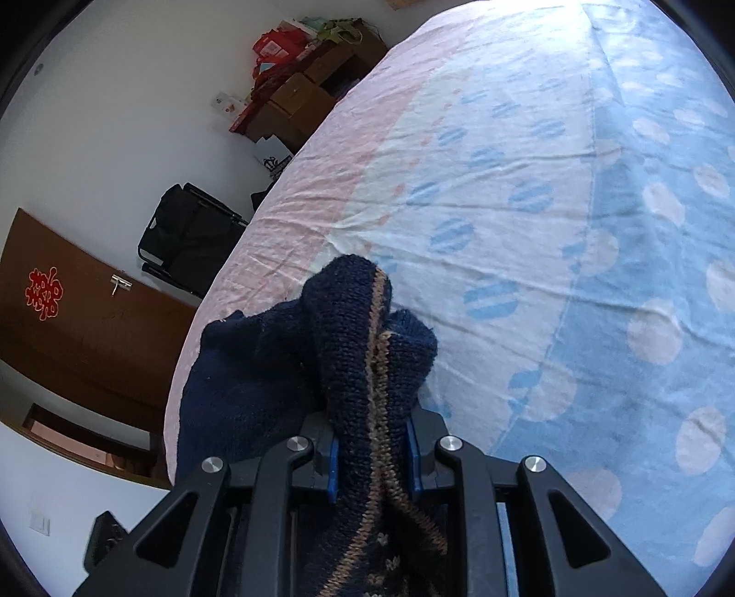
From where the picture was taken, the spot at pixel (299, 239) is about 0.274m away.
The camera is separated from the spot at pixel (387, 198) by 0.205m.
The distance of the spot at pixel (299, 239) from the spot at pixel (387, 198) is about 0.110m.
Comparing the spot at pixel (548, 109) and the spot at pixel (312, 443), the smaller distance from the camera belongs to the spot at pixel (312, 443).
The segment joining the spot at pixel (325, 322) and the spot at pixel (428, 298) has a length of 0.066m.
Seen from the camera, the spot at pixel (428, 298) lies at a depth of 0.144m.
Between the spot at pixel (325, 322) and the spot at pixel (482, 157), the one more in the foreground is the spot at pixel (325, 322).
